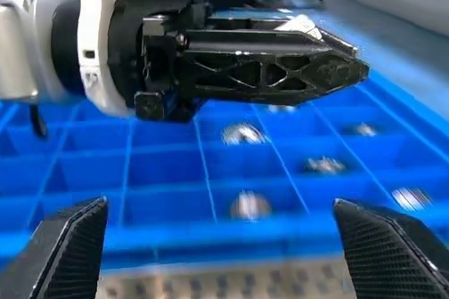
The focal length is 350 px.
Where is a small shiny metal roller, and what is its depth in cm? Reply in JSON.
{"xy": [238, 133], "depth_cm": 28.3}
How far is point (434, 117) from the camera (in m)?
0.256
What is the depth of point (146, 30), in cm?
13.3
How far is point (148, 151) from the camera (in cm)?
25.4
